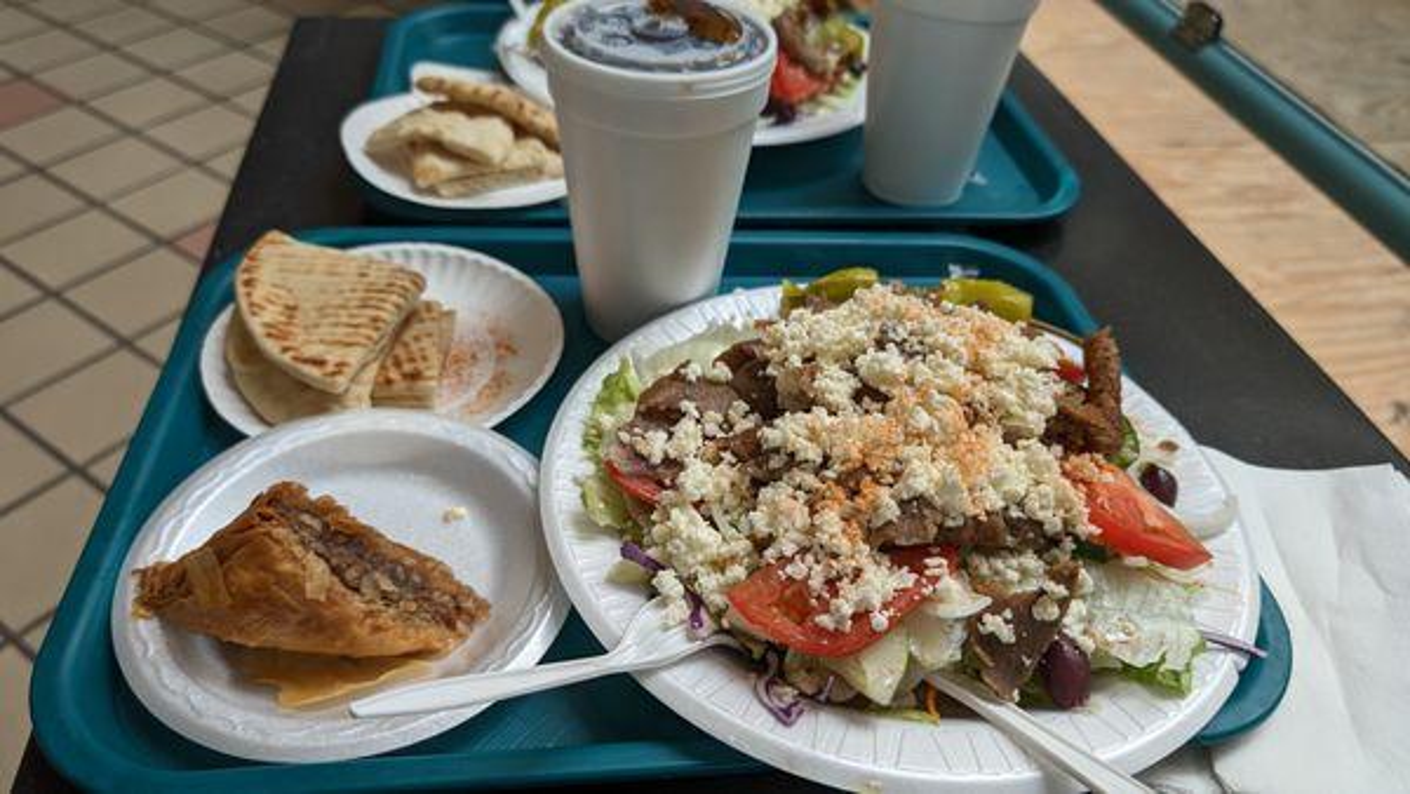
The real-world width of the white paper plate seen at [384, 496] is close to 0.157 m.
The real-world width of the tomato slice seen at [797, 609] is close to 0.033 m.
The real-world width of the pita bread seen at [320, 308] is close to 0.068 m.
